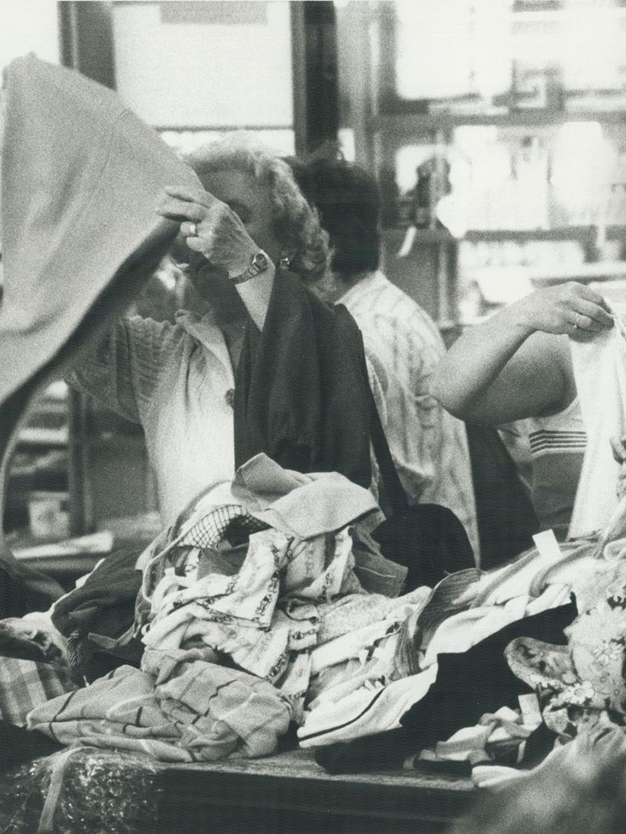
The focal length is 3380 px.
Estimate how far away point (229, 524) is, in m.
4.604
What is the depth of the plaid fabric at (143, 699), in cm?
446.5
